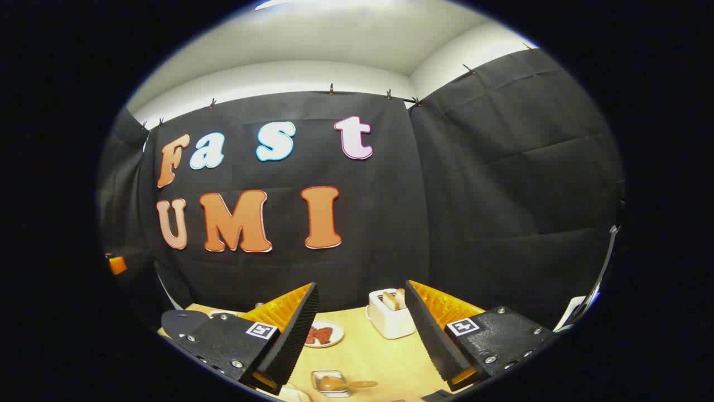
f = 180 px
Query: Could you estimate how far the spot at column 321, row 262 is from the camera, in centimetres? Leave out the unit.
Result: 76
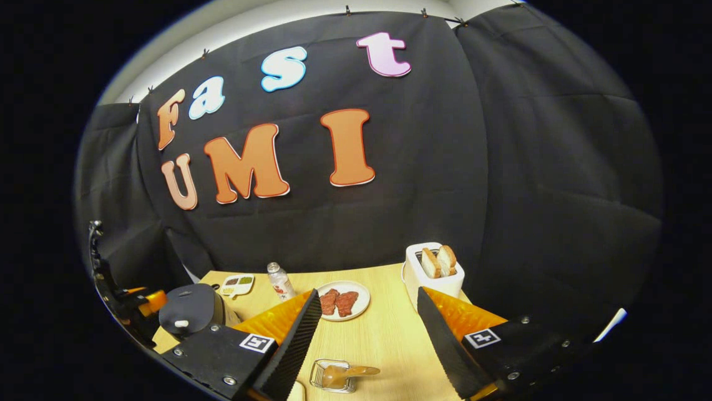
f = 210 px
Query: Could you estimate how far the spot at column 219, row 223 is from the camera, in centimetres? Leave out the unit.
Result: 76
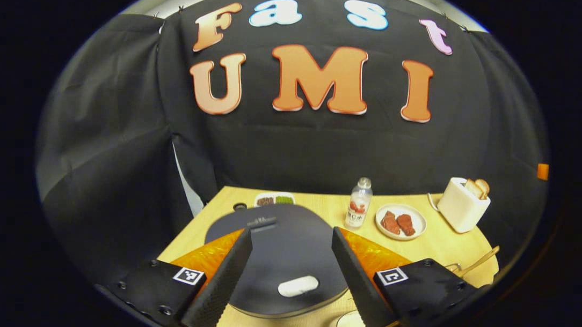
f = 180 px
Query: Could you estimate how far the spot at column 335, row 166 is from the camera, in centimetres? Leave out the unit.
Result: 70
